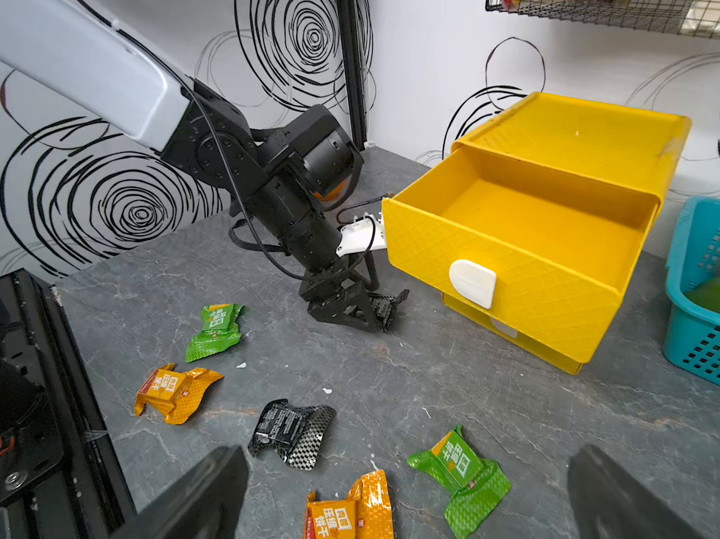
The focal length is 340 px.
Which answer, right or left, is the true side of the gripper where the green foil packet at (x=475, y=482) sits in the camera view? Right.
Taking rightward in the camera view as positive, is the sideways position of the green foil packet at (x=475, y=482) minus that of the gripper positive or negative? Positive.
